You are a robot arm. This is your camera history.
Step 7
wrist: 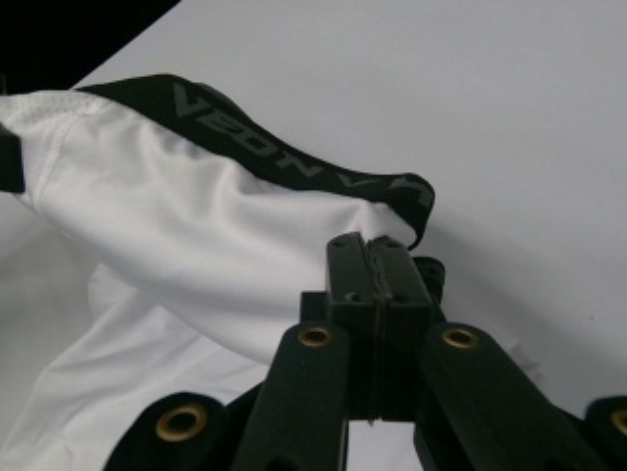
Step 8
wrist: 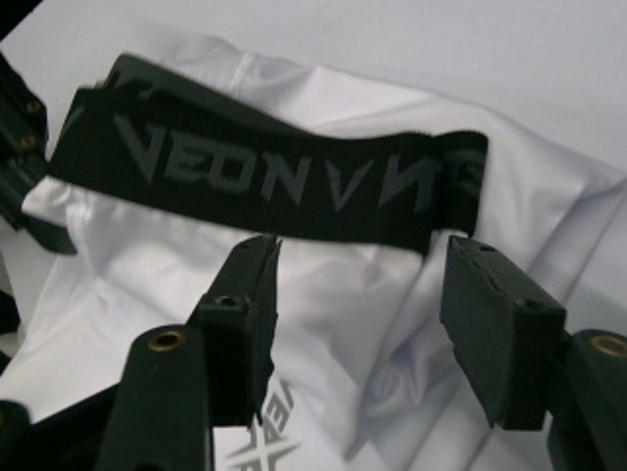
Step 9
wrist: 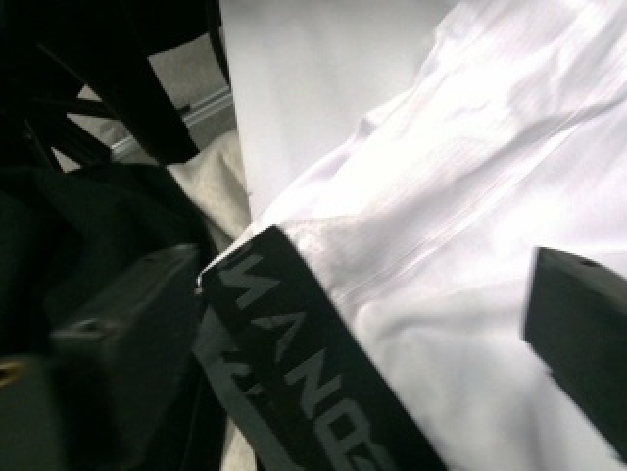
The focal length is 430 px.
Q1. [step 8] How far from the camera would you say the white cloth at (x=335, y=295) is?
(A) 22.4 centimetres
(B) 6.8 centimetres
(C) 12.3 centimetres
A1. (C) 12.3 centimetres

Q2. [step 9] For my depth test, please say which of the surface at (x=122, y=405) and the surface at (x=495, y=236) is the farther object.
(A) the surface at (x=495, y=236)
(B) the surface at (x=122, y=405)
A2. (A) the surface at (x=495, y=236)

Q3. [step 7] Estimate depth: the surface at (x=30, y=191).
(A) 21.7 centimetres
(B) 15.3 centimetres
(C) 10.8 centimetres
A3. (B) 15.3 centimetres

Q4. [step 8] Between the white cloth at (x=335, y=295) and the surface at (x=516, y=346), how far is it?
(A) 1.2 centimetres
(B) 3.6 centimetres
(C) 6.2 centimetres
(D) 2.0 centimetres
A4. (C) 6.2 centimetres

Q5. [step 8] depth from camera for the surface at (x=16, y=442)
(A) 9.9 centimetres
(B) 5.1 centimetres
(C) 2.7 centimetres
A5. (B) 5.1 centimetres

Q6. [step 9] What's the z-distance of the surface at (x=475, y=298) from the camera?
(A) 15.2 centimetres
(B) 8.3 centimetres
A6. (A) 15.2 centimetres

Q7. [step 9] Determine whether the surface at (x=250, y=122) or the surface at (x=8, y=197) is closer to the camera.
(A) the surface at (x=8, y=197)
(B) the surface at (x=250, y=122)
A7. (B) the surface at (x=250, y=122)

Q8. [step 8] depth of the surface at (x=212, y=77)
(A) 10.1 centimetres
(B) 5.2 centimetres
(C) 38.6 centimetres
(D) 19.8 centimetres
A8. (D) 19.8 centimetres

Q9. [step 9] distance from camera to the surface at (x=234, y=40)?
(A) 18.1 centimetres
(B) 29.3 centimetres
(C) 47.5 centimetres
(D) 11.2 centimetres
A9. (B) 29.3 centimetres

